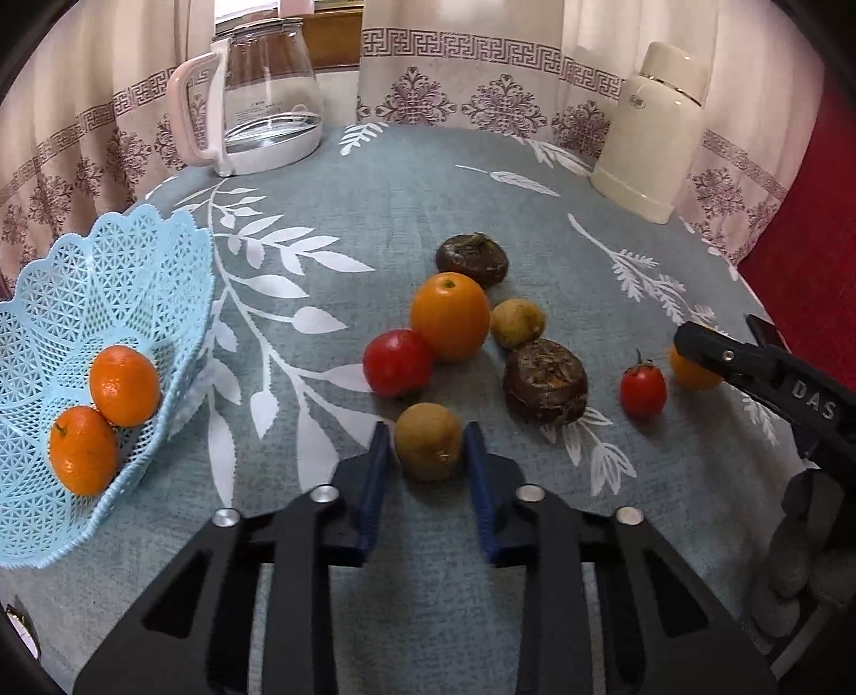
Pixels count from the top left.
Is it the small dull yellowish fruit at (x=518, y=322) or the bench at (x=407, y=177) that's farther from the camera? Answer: the bench
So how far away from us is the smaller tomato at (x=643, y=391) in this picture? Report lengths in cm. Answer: about 13.0 cm
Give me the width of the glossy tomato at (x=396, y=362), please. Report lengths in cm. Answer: about 2.9 cm
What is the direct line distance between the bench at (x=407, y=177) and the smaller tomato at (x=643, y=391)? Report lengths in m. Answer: about 0.264 m
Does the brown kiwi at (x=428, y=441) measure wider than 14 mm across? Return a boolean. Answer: true
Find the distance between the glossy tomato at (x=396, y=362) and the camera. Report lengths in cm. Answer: about 12.7 cm
